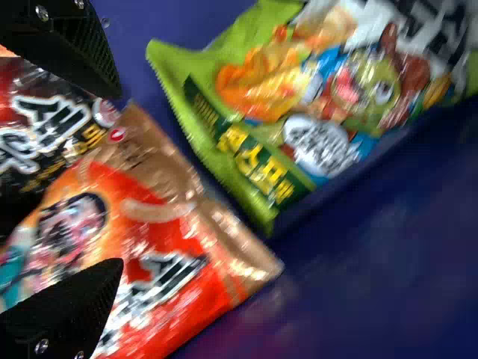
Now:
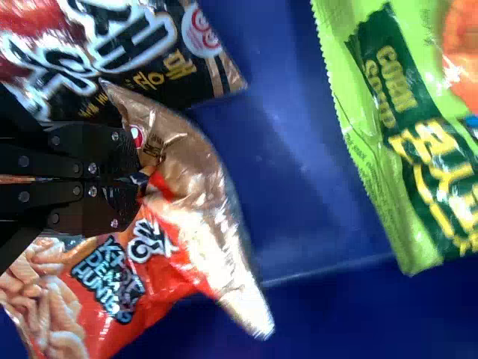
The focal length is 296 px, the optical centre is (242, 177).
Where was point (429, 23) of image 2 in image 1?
[210, 79]
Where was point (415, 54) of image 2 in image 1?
[208, 93]
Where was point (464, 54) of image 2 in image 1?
[228, 89]
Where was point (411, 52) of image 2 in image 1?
[206, 93]
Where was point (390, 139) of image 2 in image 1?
[217, 144]
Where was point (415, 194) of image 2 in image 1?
[241, 172]
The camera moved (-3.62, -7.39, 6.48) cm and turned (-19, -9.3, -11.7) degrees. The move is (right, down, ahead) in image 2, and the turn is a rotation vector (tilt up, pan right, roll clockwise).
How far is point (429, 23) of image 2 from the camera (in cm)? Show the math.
In image 1: (210, 79)
Lens distortion: small
Corrected for the turn = (210, 79) rotated by (19, 9.3, 11.7) degrees = (293, -49)
Parallax in x = 293 - 429 = -136 px
Pixels from centre = 293 - 242 = 51 px
Depth = (focal length × move right - pixels from centre × move ahead) / parallax = (296 × (-3.62) - 51 × 6.48) / (-136) = (-1071.52 - 330.48) / (-136) = -1402 / (-136) = 10.3 cm
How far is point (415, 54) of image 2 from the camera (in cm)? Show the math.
In image 1: (208, 93)
Lens distortion: small
Corrected for the turn = (208, 93) rotated by (19, 9.3, 11.7) degrees = (287, -30)
Parallax in x = 287 - 415 = -128 px
Pixels from centre = 287 - 242 = 45 px
Depth = (focal length × move right - pixels from centre × move ahead) / parallax = (296 × (-3.62) - 45 × 6.48) / (-128) = (-1071.52 - 291.6) / (-128) = -1363.12 / (-128) = 10.6 cm
